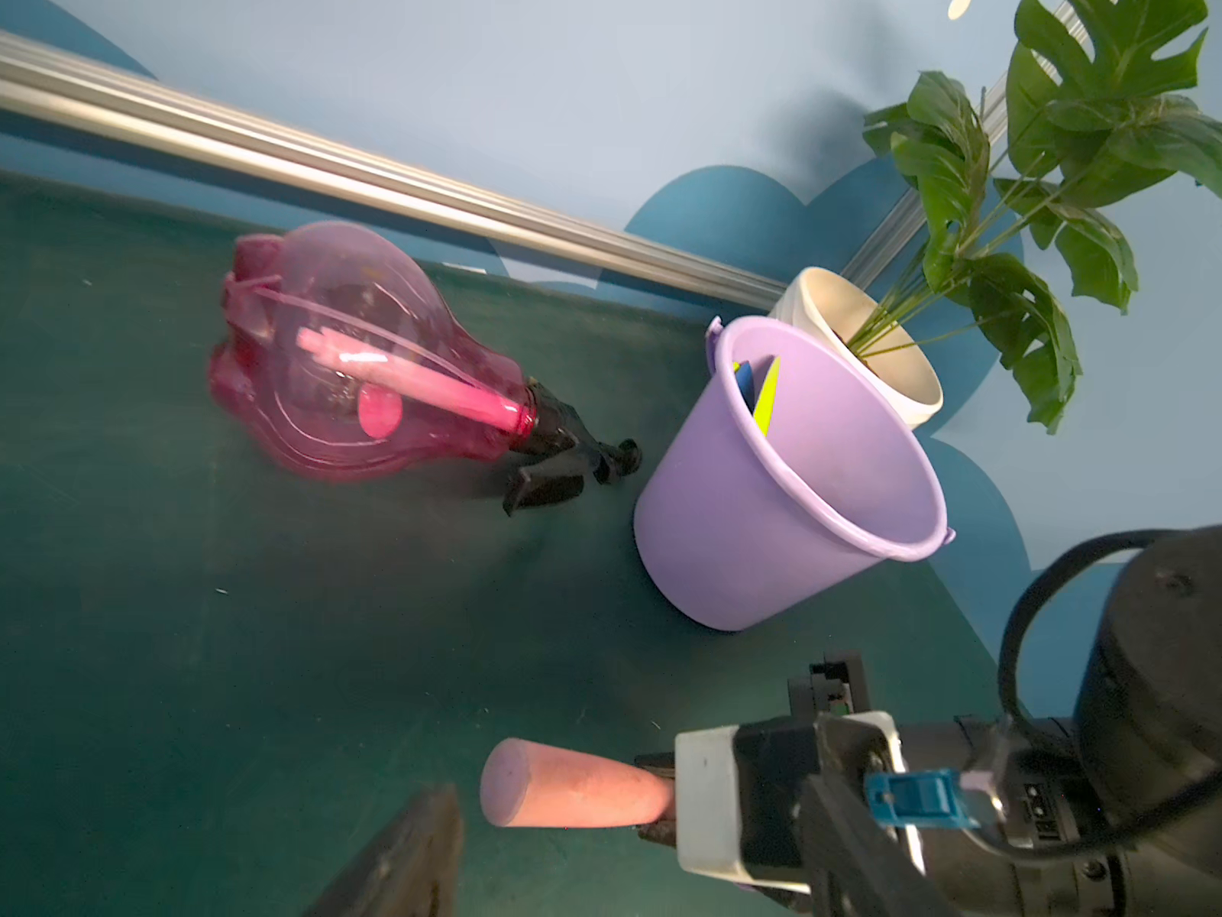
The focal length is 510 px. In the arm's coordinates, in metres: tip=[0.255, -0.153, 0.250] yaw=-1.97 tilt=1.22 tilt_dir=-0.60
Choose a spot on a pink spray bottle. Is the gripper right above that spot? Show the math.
Pink spray bottle: pixel (351, 372)
Going straight down, the gripper lands at: (408, 896)
Offset right in the picture ≈ -0.102 m
Offset up in the picture ≈ 0.203 m
Picture right, in the arm's axes = (cos(yaw), sin(yaw)) = (cos(-1.97), sin(-1.97)) = (-0.389, -0.921)
Picture up, in the arm's axes = (-sin(yaw), cos(yaw)) = (0.921, -0.389)
Move = offset right × picture right + offset up × picture up = -0.102 × (-0.389, -0.921) + 0.203 × (0.921, -0.389) = (0.227, 0.015) m
Target = tip + move = (0.255, -0.153) + (0.227, 0.015) = (0.482, -0.138) m
Length of the move = √(0.227² + 0.015²) = 0.227 m
Lined up (within 0.02 m)? 0.227 ≥ 0.02, so no
